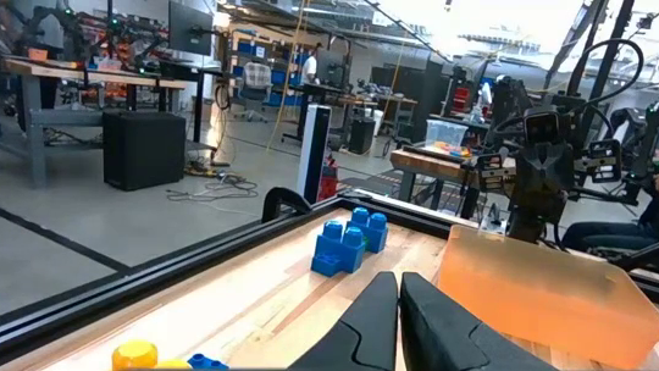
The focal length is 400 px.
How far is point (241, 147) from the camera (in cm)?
525.1
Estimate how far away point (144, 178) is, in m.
3.34
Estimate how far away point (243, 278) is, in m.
0.48
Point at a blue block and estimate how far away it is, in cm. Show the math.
Position in the image: (371, 225)
Opposite edges: (348, 223), (386, 236)
Apparent span = √((386 - 348)² + (236 - 223)²) = 40 px
True span ≈ 6.3 cm
Distance = focal length · true span / apparent span = 400 · 6.3 / 40 = 63.0 cm
